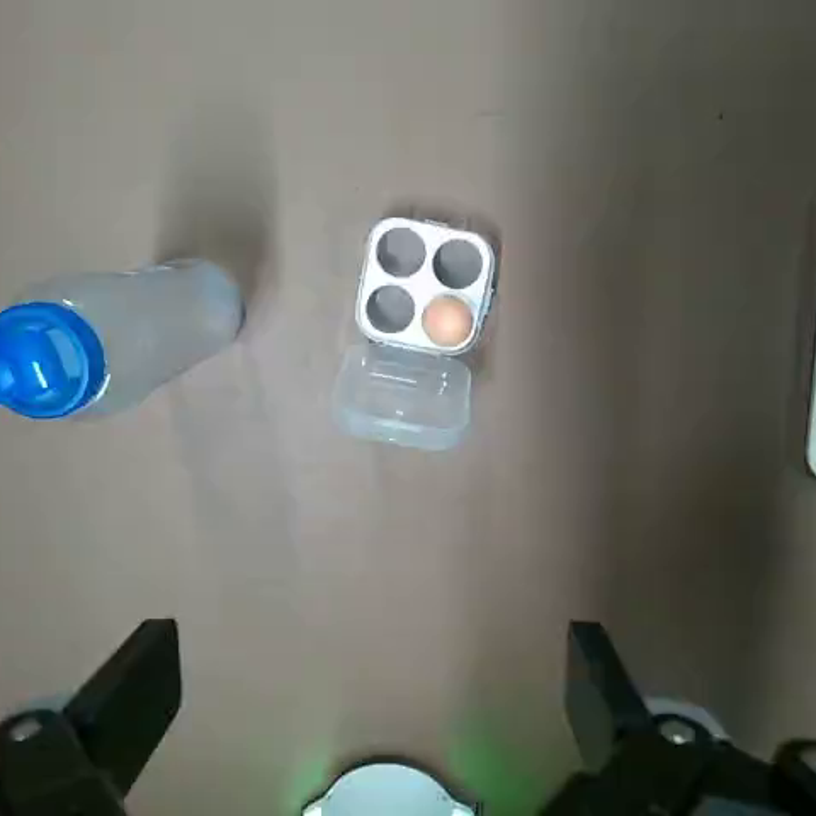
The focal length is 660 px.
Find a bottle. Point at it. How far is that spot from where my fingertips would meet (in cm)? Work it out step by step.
Where the fingertips would meet: pixel (377, 631), depth ≈ 15.6 cm
Bottle: pixel (87, 344), depth ≈ 35.7 cm
Ahead = object depth − fingertip depth = 35.7 − 15.6 = 20.1 cm
Right of the fingertips ≈ -16.9 cm
Down from the fingertips ≈ -9.0 cm
Distance = √(ahead² + right² + down²) = √(20.1² + (-16.9)² + (-9.0)²) = 27.8 cm
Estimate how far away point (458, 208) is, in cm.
55.5
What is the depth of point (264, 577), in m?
0.657
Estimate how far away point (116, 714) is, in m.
0.112
